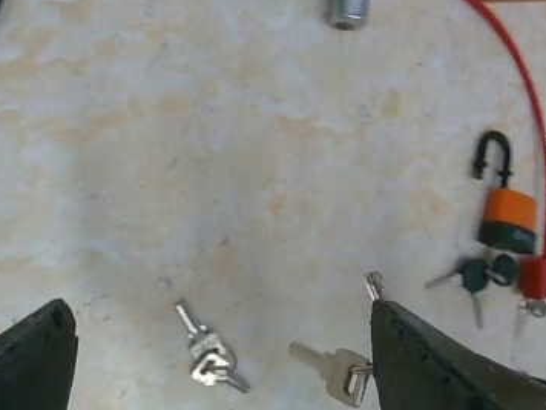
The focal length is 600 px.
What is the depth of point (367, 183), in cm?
39.2
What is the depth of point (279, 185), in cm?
35.8
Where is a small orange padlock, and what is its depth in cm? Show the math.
Pixel: (508, 228)
Edges: (500, 133), (509, 251)
Size in the image = √((509 − 500)² + (251 − 133)²) = 118 px
Physical size ≈ 8.8 cm
Distance = focal length × physical size / size in the image = 600 × 8.8 / 118 = 44.7 cm
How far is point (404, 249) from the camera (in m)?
0.412
